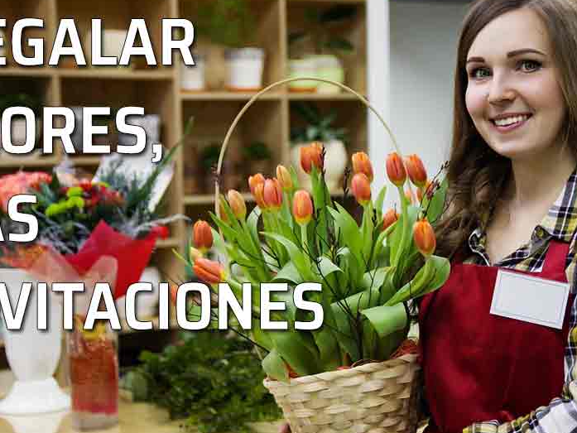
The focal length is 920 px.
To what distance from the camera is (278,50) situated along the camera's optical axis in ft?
11.9

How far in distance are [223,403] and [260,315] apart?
0.60m

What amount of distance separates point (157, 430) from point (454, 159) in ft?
2.46

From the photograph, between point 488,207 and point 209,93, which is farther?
point 209,93

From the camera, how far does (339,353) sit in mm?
1098

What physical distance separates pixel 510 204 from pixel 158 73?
2.42 meters

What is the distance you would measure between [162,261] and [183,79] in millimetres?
711

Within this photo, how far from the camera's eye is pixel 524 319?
1062 mm

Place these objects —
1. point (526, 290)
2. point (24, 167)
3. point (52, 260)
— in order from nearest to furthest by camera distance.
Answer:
point (526, 290) < point (52, 260) < point (24, 167)

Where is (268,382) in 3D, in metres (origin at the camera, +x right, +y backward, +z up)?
(-0.02, -1.09, -0.20)

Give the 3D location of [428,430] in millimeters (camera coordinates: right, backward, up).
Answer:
(182, -1186, -278)

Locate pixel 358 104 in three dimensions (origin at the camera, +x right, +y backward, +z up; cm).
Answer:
(29, -386, 47)

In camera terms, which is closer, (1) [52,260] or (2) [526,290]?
(2) [526,290]

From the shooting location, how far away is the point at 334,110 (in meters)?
3.91

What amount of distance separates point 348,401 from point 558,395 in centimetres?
25

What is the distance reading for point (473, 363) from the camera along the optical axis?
1.10 m

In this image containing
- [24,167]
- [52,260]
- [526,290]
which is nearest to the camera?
[526,290]

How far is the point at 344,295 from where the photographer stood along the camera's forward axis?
108 cm

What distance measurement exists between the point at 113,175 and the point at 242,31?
77.7 inches

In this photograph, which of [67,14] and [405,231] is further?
[67,14]

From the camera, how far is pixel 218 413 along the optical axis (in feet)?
5.27

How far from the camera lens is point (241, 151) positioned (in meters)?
3.78

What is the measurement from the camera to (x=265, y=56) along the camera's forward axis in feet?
12.2
